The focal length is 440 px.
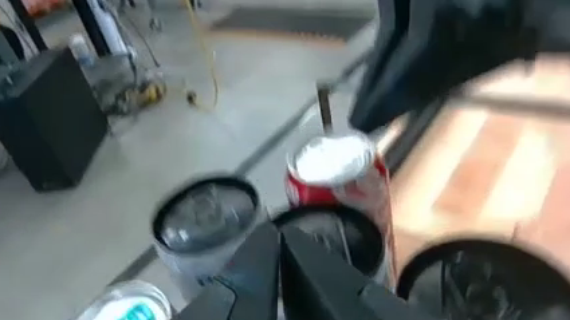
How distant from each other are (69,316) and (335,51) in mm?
2128

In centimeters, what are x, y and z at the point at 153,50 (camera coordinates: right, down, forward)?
(-110.8, -92.2, 355.8)

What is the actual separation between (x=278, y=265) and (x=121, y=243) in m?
1.83

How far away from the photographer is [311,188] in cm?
25.9

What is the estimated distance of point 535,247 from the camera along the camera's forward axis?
1.293 ft

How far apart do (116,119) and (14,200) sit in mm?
793

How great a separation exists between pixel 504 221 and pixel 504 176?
6.6cm

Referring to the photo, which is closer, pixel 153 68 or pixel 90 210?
pixel 90 210

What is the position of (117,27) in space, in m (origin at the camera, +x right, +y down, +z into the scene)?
(-1.280, -1.011, 3.197)

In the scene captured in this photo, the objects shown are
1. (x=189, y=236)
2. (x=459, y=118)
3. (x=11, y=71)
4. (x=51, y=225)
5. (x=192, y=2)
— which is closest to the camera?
(x=189, y=236)

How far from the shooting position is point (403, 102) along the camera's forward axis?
0.21 meters

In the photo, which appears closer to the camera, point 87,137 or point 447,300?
point 447,300

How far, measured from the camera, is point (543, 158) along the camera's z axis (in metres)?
0.48

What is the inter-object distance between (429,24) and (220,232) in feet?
0.41

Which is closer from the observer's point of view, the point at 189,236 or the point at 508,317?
the point at 508,317

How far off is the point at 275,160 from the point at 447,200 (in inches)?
61.68

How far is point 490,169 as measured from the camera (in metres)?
0.48

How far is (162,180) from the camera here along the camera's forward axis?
6.738 ft

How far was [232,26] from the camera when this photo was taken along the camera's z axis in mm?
3599

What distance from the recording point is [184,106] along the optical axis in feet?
8.70

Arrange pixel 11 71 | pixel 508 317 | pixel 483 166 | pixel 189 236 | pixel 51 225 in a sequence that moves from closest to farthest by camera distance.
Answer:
pixel 508 317, pixel 189 236, pixel 483 166, pixel 51 225, pixel 11 71

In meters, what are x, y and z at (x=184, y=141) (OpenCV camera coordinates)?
(-0.548, -0.101, 2.307)

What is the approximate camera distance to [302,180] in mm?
264
